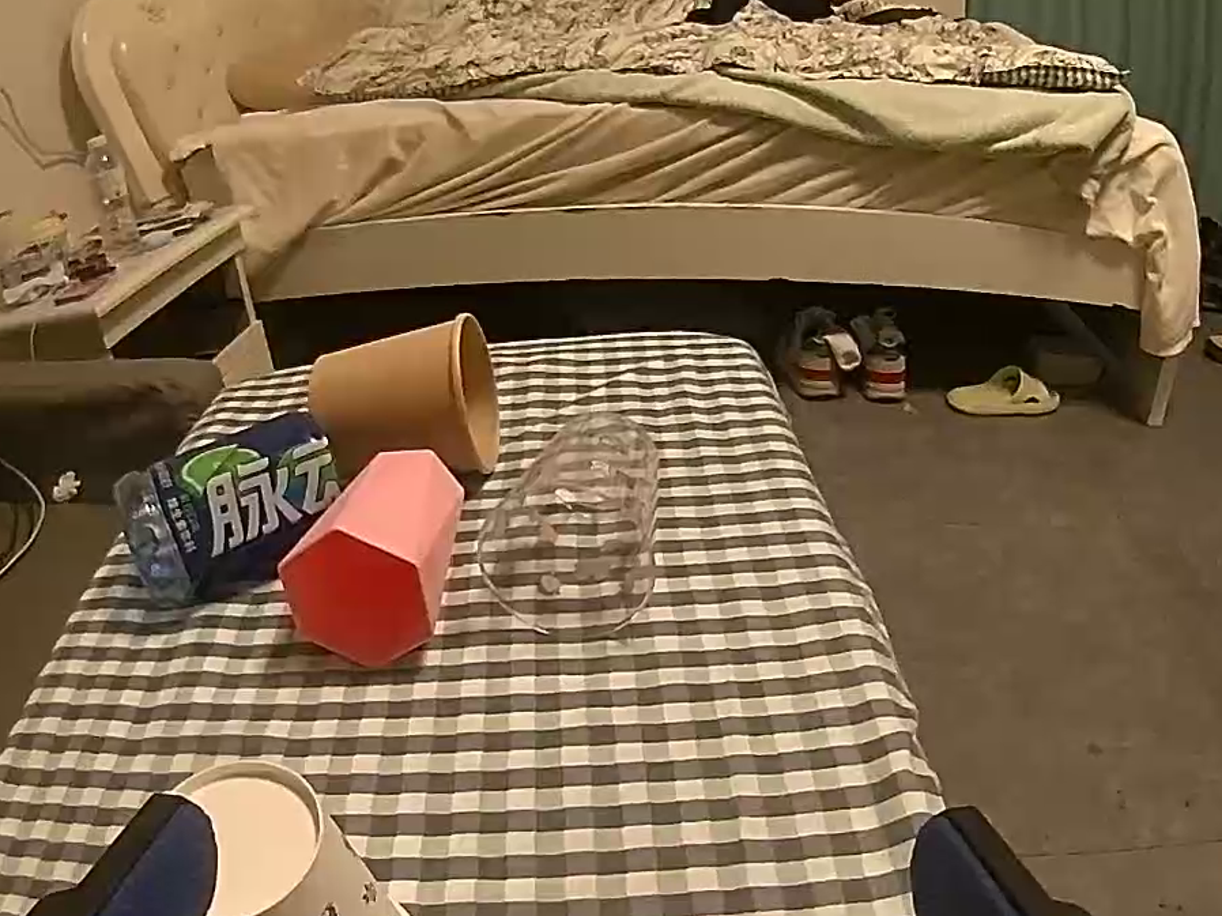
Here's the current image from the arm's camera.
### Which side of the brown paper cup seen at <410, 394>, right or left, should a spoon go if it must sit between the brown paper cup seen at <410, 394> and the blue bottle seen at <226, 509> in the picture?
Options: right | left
left

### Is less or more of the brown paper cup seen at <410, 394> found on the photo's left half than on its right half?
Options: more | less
more

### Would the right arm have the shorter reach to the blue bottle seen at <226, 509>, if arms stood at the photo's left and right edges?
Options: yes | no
no

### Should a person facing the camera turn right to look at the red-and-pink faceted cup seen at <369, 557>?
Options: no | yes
yes

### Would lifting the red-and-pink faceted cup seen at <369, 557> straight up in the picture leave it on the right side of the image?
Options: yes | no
no

